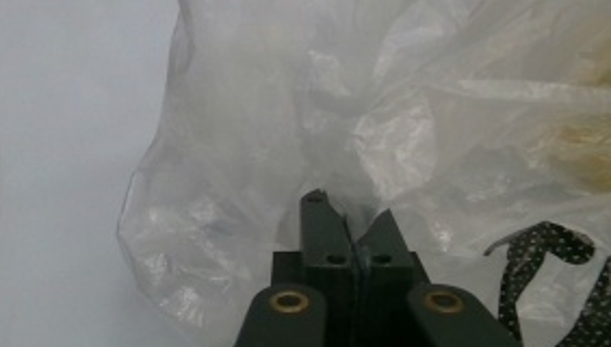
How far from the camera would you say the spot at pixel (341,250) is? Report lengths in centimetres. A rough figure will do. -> 8 cm
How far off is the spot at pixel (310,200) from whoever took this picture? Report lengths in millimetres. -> 100 mm
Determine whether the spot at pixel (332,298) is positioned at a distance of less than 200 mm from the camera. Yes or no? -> yes
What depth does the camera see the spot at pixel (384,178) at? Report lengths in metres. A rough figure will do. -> 0.10 m
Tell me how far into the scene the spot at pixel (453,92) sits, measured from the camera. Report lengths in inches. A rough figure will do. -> 5 in
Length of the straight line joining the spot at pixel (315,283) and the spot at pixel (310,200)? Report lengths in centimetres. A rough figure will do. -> 3 cm
